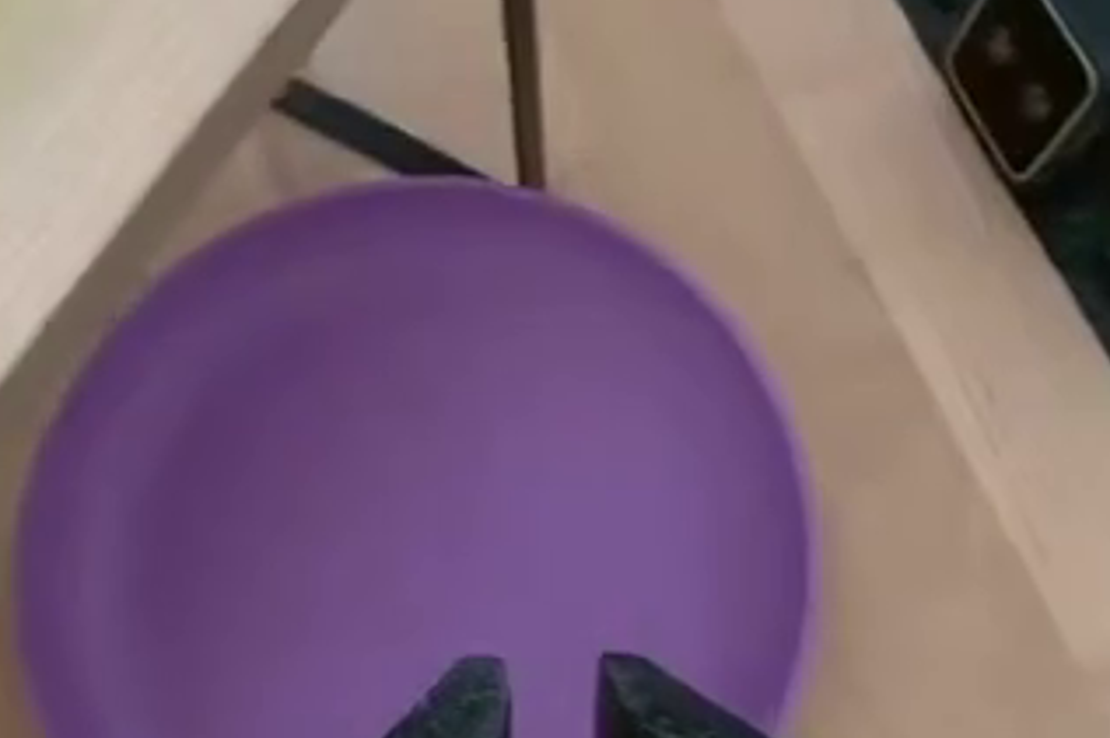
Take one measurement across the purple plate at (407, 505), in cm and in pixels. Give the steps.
Real size ≈ 19.0 cm
Edge pixels: (27, 494), (809, 617)
Apparent size = sqrt((809 - 27)^2 + (617 - 494)^2) = 792 px
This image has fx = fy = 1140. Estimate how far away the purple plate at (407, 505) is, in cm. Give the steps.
Distance = focal length * real size / apparent size = 1140 * 19.0 / 792 = 27.3 cm
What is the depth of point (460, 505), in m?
0.292
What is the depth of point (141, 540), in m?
0.292
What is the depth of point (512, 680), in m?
0.281
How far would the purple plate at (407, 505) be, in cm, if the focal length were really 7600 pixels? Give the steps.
Distance = focal length * real size / apparent size = 7600 * 19.0 / 792 = 182.3 cm
